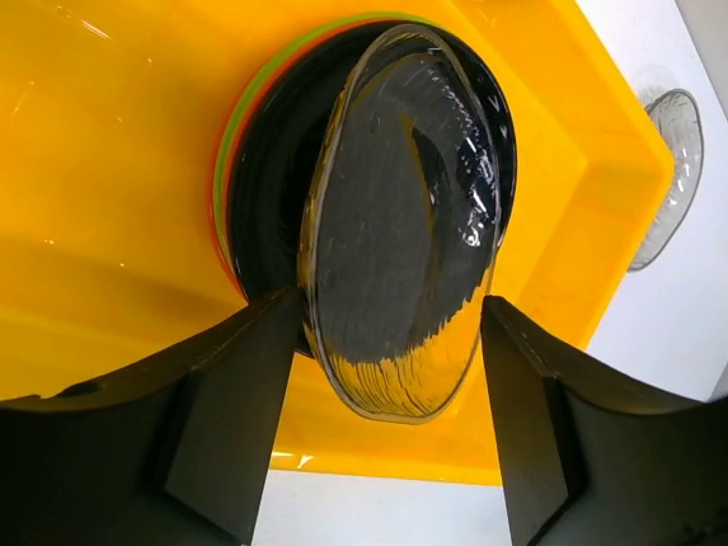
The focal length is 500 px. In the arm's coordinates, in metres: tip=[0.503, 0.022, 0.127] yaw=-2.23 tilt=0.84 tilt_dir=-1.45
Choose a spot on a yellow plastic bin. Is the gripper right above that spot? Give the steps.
Yellow plastic bin: pixel (136, 37)
Going straight down, the gripper lands at: (354, 282)
Offset right in the picture ≈ -0.037 m
Offset up in the picture ≈ 0.077 m
Picture right, in the arm's axes = (cos(yaw), sin(yaw)) = (cos(-2.23), sin(-2.23)) = (-0.612, -0.790)
Picture up, in the arm's axes = (-sin(yaw), cos(yaw)) = (0.790, -0.612)
Move = offset right * picture right + offset up * picture up = -0.037 * (-0.612, -0.790) + 0.077 * (0.790, -0.612) = (0.083, -0.018) m
Target = tip + move = (0.503, 0.022) + (0.083, -0.018) = (0.586, 0.004) m
Length of the move = sqrt(0.083^2 + (-0.018)^2) = 0.085 m
Lined up (within 0.02 m)? 0.085 >= 0.02, so no
